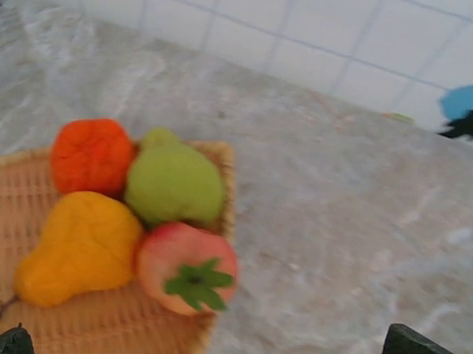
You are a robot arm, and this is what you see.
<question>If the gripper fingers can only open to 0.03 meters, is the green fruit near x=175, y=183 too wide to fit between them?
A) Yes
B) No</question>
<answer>A</answer>
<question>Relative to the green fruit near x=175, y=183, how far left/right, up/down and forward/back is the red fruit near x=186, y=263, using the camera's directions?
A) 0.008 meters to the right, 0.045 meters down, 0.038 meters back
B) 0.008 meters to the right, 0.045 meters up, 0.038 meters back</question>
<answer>A</answer>
